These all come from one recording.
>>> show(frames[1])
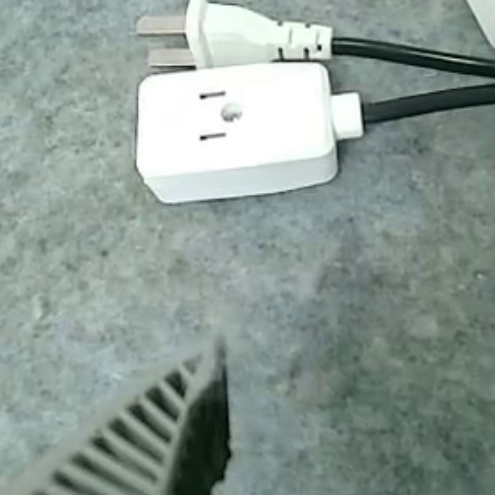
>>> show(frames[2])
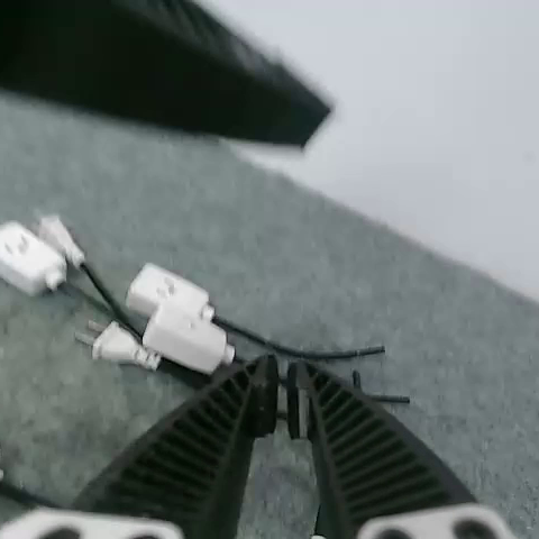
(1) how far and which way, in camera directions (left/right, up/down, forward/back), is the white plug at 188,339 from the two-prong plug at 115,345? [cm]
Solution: right: 4.3, up: 0.3 and forward: 0.2
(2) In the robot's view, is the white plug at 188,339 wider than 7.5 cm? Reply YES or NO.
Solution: NO
